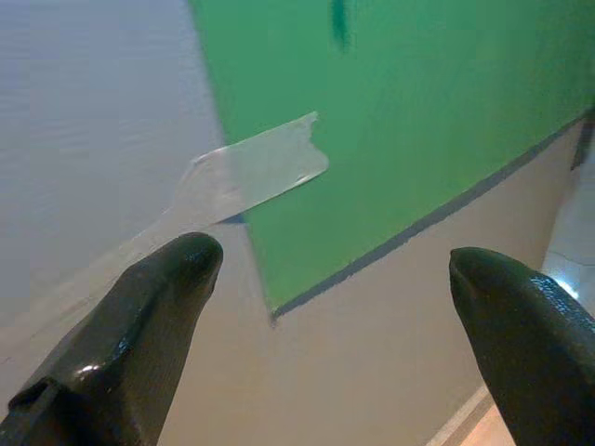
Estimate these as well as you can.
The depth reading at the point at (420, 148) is 359mm.
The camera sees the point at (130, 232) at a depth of 226mm.
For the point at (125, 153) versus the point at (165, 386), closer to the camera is the point at (165, 386).
